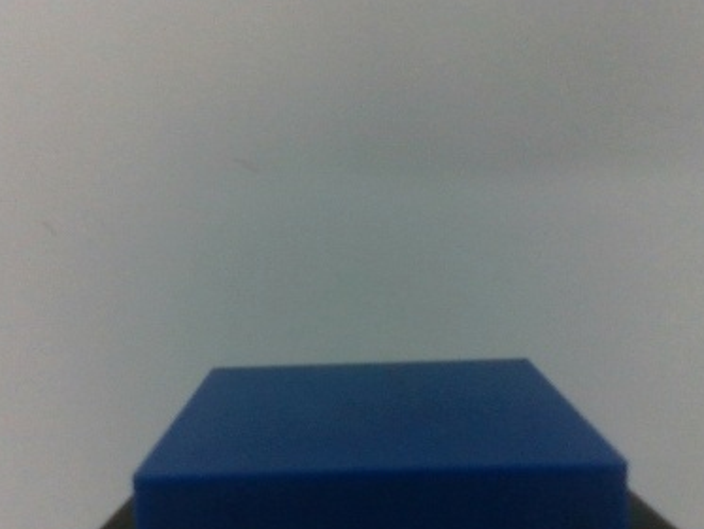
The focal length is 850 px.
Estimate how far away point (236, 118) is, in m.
0.23
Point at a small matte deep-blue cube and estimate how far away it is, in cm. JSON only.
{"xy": [382, 501], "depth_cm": 9.4}
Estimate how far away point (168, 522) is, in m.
0.09
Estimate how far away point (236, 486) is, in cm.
9.4
